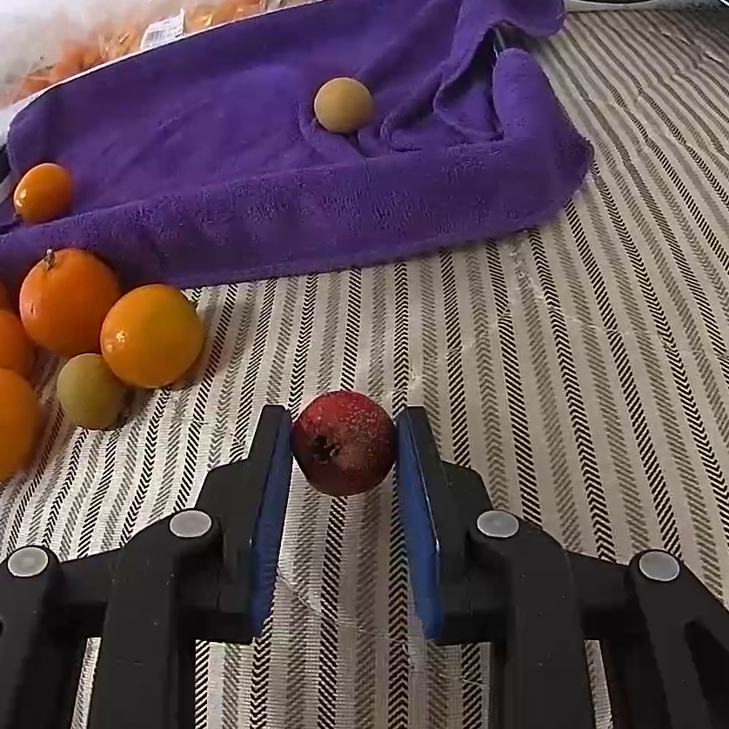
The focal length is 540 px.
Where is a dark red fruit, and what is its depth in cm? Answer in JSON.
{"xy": [342, 444], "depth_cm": 10.9}
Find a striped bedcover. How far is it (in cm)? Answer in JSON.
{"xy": [724, 347], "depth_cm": 12.6}
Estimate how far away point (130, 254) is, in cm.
19.3
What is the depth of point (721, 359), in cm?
12.4
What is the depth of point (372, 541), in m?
0.119
